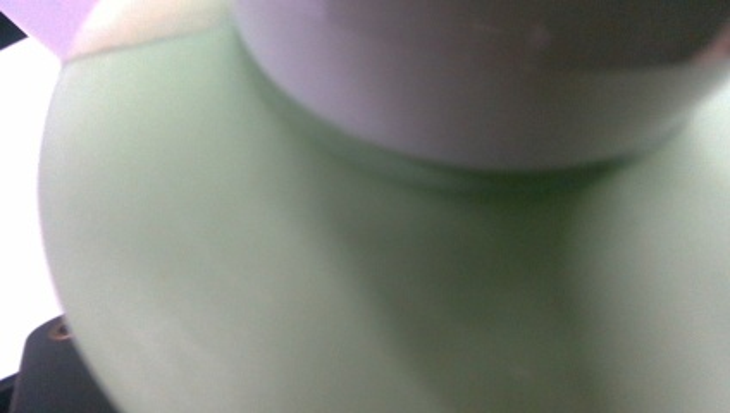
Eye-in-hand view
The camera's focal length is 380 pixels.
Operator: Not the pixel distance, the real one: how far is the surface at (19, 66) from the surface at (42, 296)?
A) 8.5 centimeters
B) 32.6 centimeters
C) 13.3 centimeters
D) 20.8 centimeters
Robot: D
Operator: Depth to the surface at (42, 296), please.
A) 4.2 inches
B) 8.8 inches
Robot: B
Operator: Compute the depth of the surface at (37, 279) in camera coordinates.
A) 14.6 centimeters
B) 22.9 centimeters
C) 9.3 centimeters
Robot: B
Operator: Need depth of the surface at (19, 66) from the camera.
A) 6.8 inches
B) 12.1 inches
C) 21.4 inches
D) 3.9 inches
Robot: B
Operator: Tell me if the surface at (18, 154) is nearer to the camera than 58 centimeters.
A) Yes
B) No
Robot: A
